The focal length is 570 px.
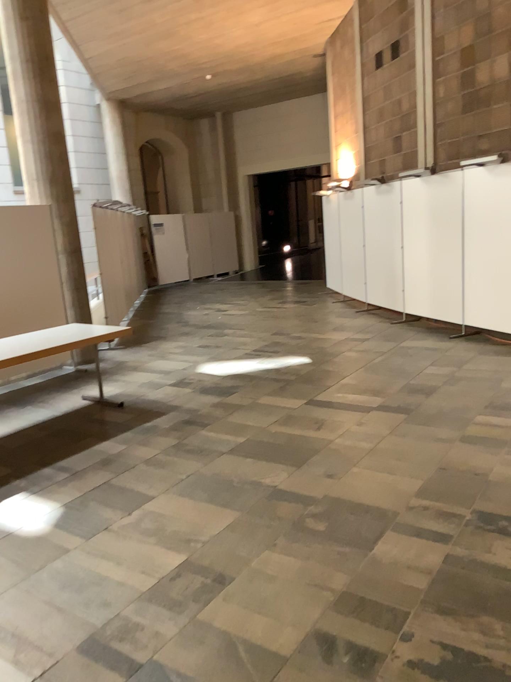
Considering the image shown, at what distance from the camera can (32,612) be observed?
95.1 inches

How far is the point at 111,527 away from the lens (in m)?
3.07

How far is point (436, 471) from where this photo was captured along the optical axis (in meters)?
3.40

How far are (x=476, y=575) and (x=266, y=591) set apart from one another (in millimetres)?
906

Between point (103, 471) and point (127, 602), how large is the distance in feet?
4.76

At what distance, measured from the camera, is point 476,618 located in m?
2.17

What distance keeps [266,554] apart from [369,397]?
2.39 metres

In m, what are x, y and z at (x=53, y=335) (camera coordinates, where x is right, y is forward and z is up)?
(-1.70, 4.77, -0.02)

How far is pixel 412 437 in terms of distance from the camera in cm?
394

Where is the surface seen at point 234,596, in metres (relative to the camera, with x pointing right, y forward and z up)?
(-0.09, 2.41, -1.12)

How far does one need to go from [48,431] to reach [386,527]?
2916mm

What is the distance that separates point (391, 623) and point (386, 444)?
1756mm

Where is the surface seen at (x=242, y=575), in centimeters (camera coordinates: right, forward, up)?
(-5, 255, -109)

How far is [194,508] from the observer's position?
320cm

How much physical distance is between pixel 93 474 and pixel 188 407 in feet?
4.37

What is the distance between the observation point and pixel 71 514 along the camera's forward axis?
325 cm

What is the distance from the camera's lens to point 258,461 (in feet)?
12.4

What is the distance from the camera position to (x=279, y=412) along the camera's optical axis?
467cm
